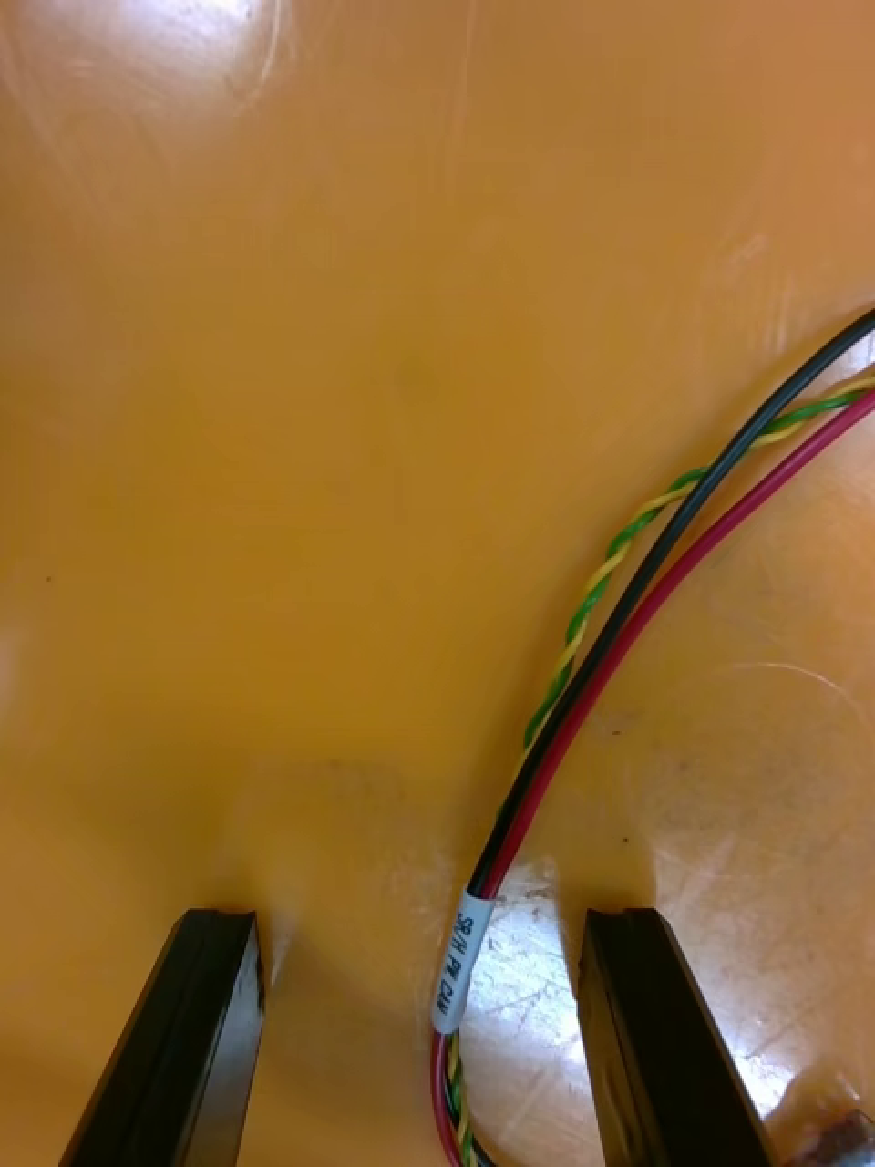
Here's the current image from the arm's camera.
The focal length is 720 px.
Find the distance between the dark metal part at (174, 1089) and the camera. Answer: 74 mm
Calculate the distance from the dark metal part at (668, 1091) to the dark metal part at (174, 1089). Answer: 51 mm
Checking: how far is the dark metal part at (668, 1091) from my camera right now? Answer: 72 mm
